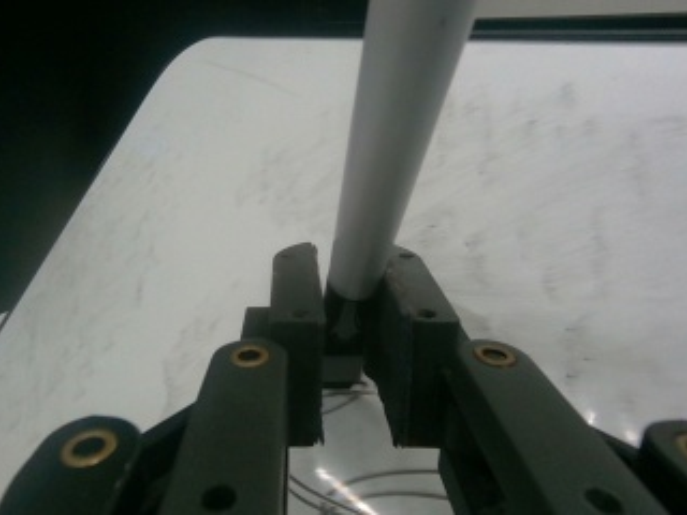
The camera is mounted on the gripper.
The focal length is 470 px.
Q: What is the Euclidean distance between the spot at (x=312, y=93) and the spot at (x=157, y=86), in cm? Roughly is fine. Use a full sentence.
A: In the real scene, the spot at (x=312, y=93) and the spot at (x=157, y=86) are separated by 12 cm, point to point.
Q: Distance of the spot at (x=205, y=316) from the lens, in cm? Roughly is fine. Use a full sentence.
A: The picture puts the spot at (x=205, y=316) at a depth of 16 cm.
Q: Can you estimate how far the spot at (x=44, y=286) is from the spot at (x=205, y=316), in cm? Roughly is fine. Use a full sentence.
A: The Euclidean distance from the spot at (x=205, y=316) to the spot at (x=44, y=286) measures 12 cm.
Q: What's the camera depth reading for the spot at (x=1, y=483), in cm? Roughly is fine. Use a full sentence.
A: From the lens, the spot at (x=1, y=483) is about 18 cm away.
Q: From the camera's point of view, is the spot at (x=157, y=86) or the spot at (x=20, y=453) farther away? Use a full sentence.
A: When the spot at (x=20, y=453) and the spot at (x=157, y=86) are compared by camera distance, the farther is the spot at (x=157, y=86).
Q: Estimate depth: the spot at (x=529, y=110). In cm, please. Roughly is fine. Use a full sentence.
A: In this image, the depth of the spot at (x=529, y=110) is roughly 13 cm.
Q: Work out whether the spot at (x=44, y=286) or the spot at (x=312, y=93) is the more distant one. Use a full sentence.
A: Between the spot at (x=44, y=286) and the spot at (x=312, y=93), the object deeper in the scene is the spot at (x=44, y=286).
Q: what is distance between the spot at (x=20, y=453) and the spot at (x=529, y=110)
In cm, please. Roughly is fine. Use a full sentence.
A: The 3D distance between the spot at (x=20, y=453) and the spot at (x=529, y=110) comes to 22 cm.
